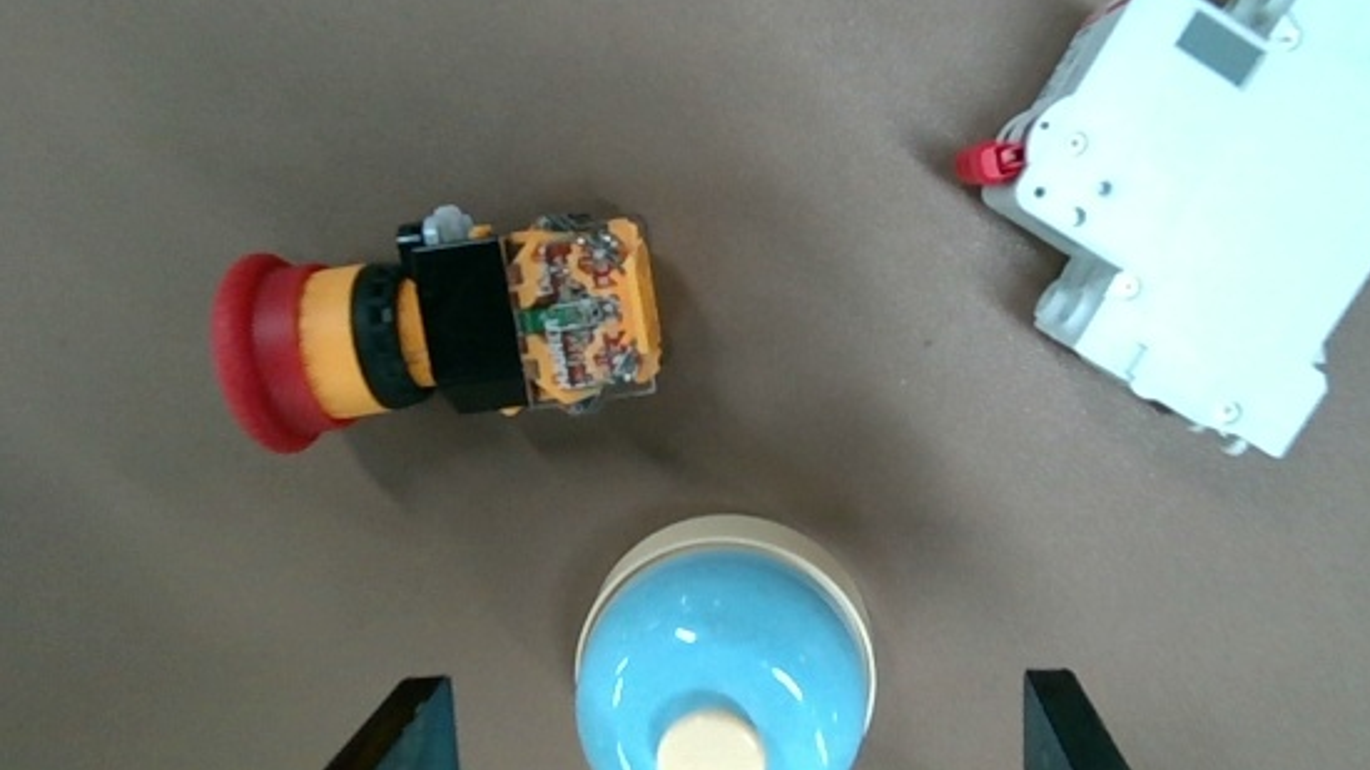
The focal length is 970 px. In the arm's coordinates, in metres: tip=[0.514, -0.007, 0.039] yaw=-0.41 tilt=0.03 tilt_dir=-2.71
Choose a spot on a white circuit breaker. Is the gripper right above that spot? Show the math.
White circuit breaker: pixel (1221, 160)
Going straight down, the gripper lands at: (744, 653)
Offset right in the picture ≈ 0.083 m
Offset up in the picture ≈ 0.087 m
Picture right, in the arm's axes = (cos(yaw), sin(yaw)) = (cos(-0.41), sin(-0.41)) = (0.917, -0.399)
Picture up, in the arm's axes = (-sin(yaw), cos(yaw)) = (0.399, 0.917)
Move = offset right × picture right + offset up × picture up = 0.083 × (0.917, -0.399) + 0.087 × (0.399, 0.917) = (0.111, 0.047) m
New position = tip + move = (0.514, -0.007) + (0.111, 0.047) = (0.625, 0.040) m
Distance to move = √(0.111² + 0.047²) = 0.121 m
Lined up (within 0.02 m)? 0.121 ≥ 0.02, so no
